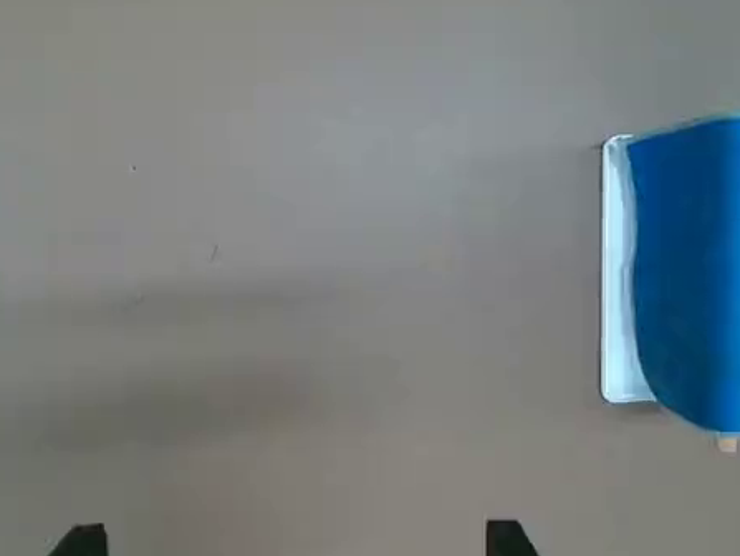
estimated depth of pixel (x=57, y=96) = 53.1 centimeters
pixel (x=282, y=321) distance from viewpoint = 56.5 centimeters
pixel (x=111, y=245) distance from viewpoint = 54.7 centimeters
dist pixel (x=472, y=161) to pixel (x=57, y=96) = 35.7 centimeters
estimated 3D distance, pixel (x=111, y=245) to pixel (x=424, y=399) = 30.8 centimeters
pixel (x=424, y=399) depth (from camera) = 58.1 centimeters
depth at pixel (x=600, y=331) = 58.5 centimeters
